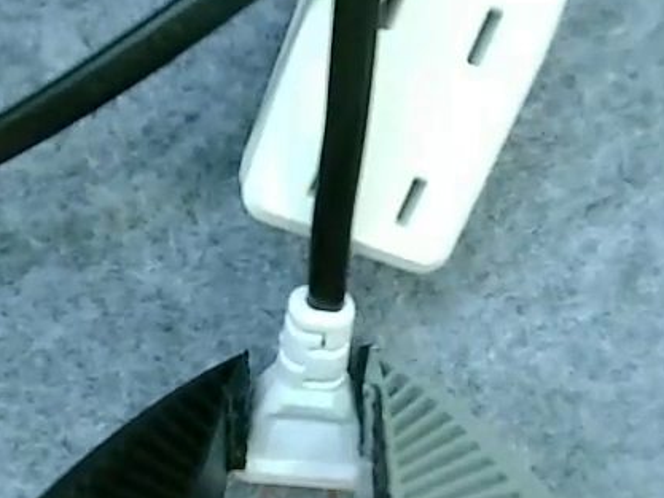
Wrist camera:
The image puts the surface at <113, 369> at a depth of 0.124 m.
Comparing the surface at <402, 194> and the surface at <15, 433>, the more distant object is the surface at <15, 433>.
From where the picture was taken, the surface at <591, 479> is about 0.142 m away.
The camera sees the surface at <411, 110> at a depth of 0.087 m.
